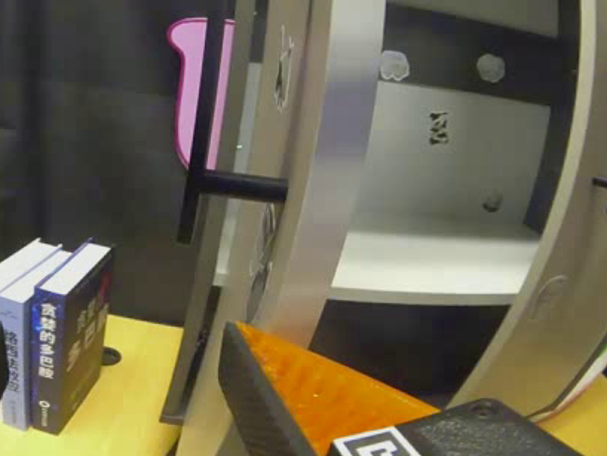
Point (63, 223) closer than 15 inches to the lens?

No.

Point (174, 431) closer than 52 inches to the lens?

Yes.

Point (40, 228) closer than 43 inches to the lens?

Yes.

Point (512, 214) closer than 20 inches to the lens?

No.

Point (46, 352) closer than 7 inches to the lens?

No.

